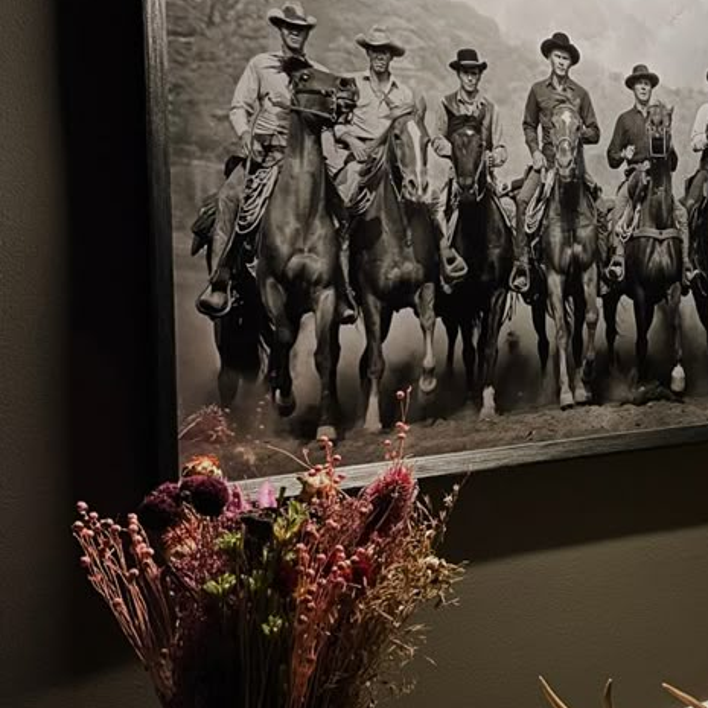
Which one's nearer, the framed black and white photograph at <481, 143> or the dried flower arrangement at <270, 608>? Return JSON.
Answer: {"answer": "dried flower arrangement"}
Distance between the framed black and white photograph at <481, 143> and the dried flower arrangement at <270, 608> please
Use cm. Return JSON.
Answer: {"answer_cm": 62.1}
